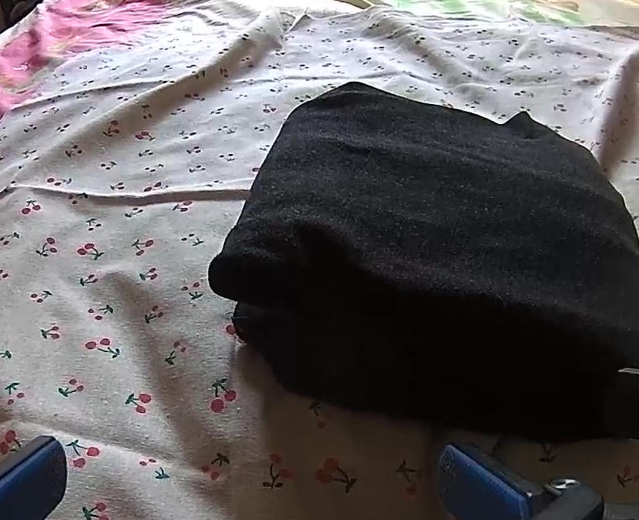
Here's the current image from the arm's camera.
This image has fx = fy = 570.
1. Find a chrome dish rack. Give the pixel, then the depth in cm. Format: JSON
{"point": null, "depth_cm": null}
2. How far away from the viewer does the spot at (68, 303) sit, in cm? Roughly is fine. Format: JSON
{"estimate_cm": 31}
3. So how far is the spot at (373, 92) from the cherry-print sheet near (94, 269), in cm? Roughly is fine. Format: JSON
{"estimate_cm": 21}
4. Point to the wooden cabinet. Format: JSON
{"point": null}
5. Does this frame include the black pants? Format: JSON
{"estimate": true}
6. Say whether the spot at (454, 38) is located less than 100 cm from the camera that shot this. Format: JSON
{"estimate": true}
